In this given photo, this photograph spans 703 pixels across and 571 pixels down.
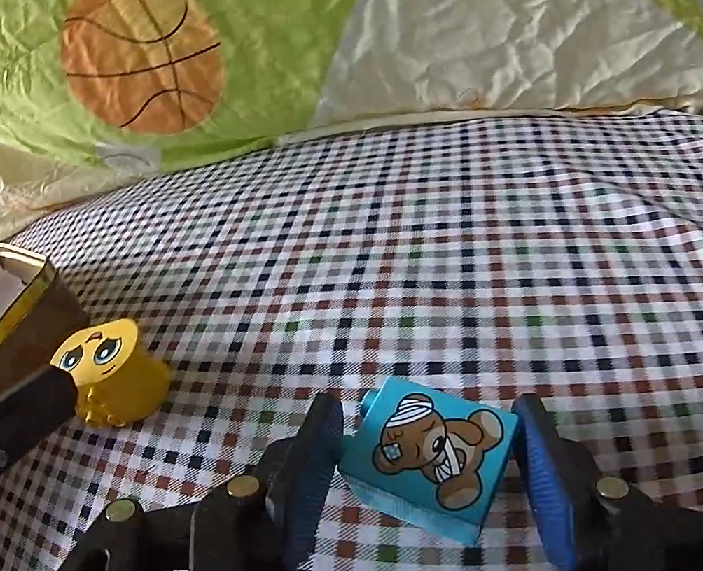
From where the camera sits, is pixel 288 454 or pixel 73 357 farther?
pixel 73 357

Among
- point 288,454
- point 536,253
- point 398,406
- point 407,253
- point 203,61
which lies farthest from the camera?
point 203,61

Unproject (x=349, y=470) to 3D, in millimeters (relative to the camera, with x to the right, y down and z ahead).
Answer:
(-2, 44, 97)

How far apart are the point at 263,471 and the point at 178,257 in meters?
0.223

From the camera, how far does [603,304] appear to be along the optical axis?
16.5 cm

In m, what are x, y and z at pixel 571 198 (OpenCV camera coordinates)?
(0.126, -0.052, 0.223)

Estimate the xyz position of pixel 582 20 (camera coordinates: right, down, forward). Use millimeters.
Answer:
(163, -202, 241)

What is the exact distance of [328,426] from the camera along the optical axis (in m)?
0.102

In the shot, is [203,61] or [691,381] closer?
[691,381]

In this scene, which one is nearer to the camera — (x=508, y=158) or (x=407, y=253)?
(x=407, y=253)

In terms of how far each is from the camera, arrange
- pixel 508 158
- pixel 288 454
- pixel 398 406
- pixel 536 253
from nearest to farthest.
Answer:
1. pixel 288 454
2. pixel 398 406
3. pixel 536 253
4. pixel 508 158

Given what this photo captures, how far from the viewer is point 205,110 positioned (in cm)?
31.9

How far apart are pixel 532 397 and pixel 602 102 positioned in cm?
29.5

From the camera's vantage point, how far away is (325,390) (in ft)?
0.558

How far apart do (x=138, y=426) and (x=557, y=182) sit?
0.871 feet

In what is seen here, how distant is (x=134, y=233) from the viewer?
32.1cm

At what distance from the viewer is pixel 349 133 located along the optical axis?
1.124 ft

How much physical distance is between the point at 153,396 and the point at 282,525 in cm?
13.7

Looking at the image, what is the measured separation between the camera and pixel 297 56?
28.8 centimetres

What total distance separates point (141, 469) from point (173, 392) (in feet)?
0.134

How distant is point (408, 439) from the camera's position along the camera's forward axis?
3.95 inches

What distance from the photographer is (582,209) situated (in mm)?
215

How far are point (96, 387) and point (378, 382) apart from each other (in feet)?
0.407
